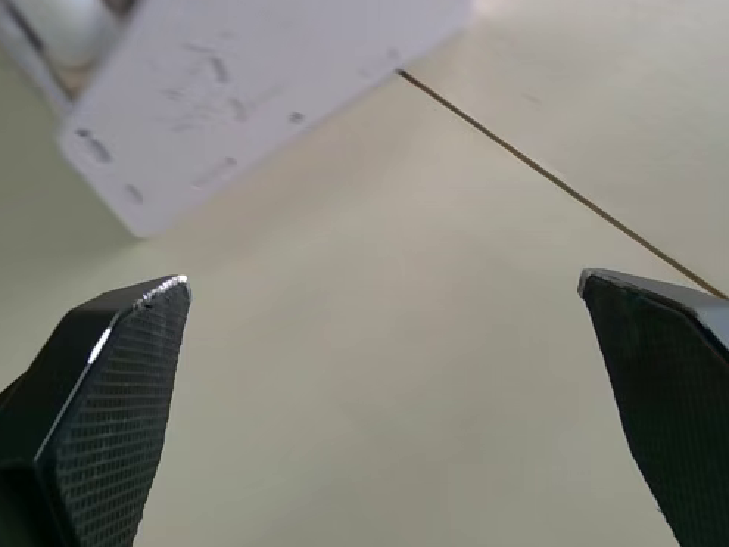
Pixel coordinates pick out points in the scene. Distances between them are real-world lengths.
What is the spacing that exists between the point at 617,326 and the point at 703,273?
0.147 m

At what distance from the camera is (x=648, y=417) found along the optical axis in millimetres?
84

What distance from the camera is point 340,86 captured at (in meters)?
0.270

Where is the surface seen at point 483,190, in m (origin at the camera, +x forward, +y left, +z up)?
(0.248, -0.050, 0.035)

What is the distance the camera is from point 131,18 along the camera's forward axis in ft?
0.608

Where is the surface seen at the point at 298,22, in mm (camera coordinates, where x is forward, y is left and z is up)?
(228, 27, 101)

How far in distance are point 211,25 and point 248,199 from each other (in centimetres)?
8.1

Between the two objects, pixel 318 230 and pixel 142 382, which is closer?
pixel 142 382

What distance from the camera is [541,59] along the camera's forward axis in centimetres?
27.8

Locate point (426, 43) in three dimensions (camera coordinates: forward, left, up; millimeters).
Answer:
(287, -31, 115)

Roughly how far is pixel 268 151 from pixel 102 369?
0.711 feet

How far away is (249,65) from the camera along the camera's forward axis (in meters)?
0.229

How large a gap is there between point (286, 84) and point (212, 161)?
4.7 cm

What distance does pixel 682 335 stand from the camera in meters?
0.076

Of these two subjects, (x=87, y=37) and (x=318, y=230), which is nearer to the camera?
(x=87, y=37)

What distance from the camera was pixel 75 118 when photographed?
0.645 feet

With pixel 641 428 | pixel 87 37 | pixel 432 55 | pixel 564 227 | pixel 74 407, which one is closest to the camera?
pixel 74 407

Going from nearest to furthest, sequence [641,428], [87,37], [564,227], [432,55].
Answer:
[641,428] → [87,37] → [564,227] → [432,55]

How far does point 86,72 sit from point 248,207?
8.8 centimetres

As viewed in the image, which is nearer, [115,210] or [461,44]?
[115,210]

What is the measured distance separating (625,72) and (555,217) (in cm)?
8.8

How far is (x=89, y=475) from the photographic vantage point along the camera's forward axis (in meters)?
0.062

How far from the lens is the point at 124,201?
236 mm
